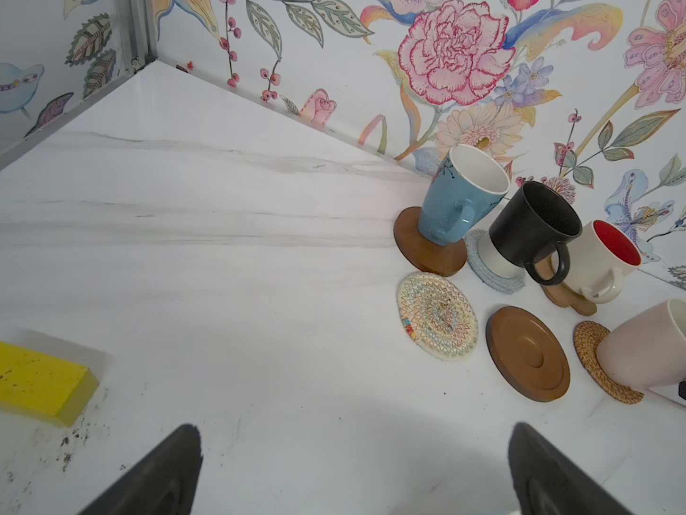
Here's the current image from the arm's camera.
Operator: What's the depth of the yellow block in this frame?
[1] 12.4 cm [2] 19.1 cm
Robot: 2
Operator: How far is the yellow block displaced sideways from the gripper fingers?
[1] right by 20.5 cm [2] left by 20.5 cm
Robot: 2
